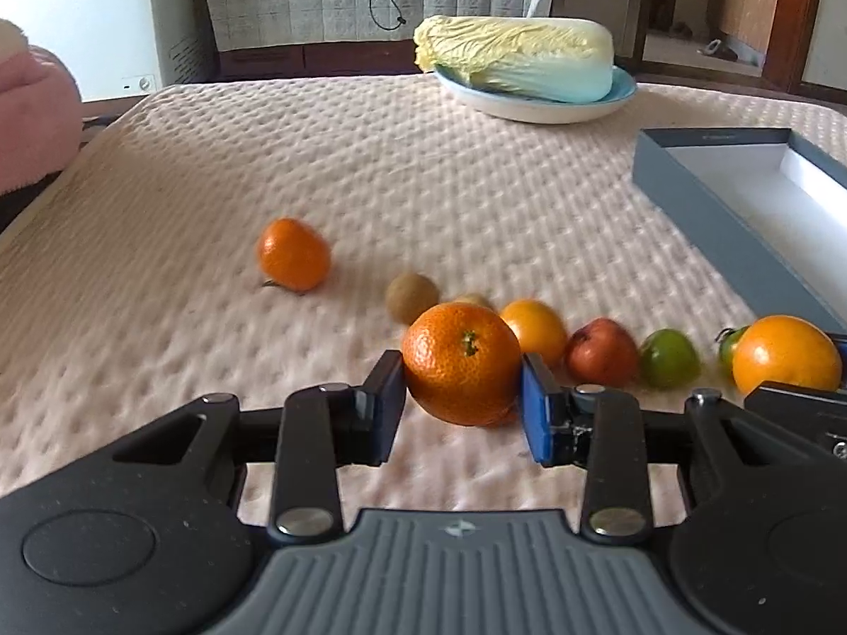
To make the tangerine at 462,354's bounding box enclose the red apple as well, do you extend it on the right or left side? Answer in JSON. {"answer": "right"}
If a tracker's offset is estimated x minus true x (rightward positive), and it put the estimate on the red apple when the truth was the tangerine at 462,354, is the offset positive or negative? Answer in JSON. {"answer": "positive"}
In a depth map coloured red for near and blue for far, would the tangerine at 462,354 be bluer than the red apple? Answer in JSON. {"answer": "no"}
